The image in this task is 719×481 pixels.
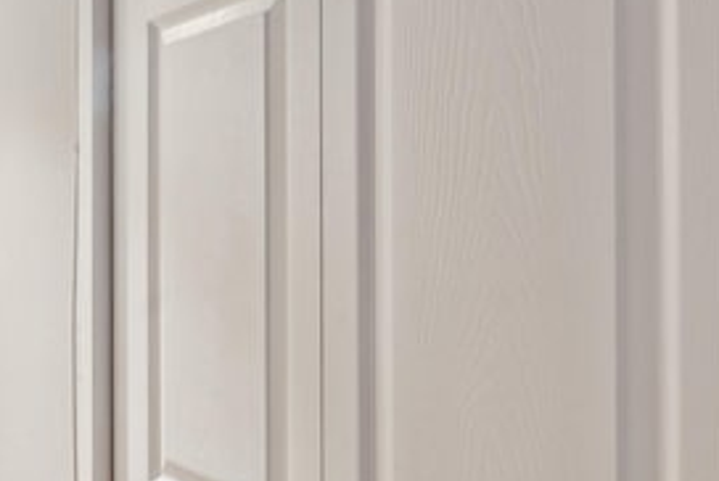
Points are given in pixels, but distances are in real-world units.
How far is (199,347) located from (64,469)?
1.38 ft

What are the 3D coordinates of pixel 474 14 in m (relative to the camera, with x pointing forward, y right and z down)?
(0.80, 0.09, -0.19)

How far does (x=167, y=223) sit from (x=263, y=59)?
10.9 inches

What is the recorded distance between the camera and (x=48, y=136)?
142 cm

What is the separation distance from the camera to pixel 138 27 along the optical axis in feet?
4.02

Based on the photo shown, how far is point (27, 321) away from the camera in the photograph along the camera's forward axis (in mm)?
1484

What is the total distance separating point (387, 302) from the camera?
881 mm

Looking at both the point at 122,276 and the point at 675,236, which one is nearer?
the point at 675,236

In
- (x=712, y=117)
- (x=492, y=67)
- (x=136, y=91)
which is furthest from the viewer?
(x=136, y=91)

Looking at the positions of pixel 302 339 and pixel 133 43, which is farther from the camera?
pixel 133 43

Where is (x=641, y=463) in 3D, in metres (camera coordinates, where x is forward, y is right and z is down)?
(0.69, 0.19, 0.16)

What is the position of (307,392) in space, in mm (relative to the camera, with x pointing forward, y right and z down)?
(961, -56, 157)

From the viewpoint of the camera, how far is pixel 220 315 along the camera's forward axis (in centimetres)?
109

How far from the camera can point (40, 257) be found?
144 centimetres

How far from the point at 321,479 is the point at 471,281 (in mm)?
287

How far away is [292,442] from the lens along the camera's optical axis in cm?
98

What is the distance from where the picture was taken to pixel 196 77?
3.68 ft

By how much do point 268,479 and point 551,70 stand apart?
55 cm

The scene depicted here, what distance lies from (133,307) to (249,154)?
33 cm

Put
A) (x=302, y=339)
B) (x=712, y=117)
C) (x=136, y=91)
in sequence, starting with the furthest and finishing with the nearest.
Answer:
(x=136, y=91), (x=302, y=339), (x=712, y=117)

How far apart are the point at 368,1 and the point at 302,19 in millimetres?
95

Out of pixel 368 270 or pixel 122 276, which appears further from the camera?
pixel 122 276

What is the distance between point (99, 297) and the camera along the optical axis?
1.29m
